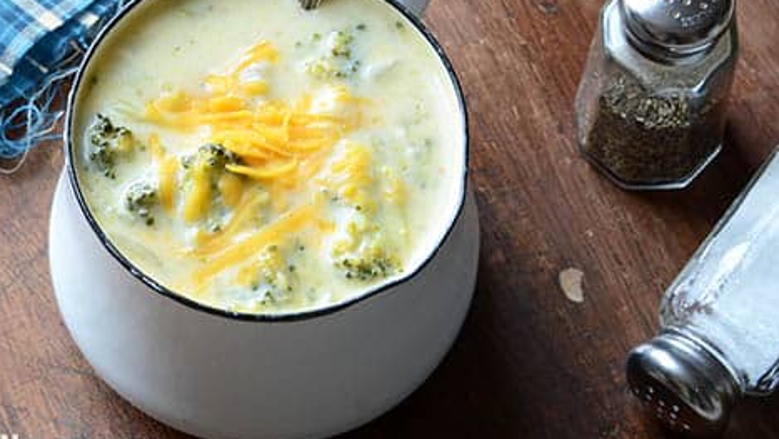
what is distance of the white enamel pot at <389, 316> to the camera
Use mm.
632 mm.
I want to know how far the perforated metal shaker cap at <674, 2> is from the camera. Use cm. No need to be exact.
68 cm.
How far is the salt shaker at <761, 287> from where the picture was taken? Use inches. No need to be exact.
27 in.
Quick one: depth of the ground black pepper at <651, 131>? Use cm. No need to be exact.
71 cm.
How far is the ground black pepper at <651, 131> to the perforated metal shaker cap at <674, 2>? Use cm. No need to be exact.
5 cm.
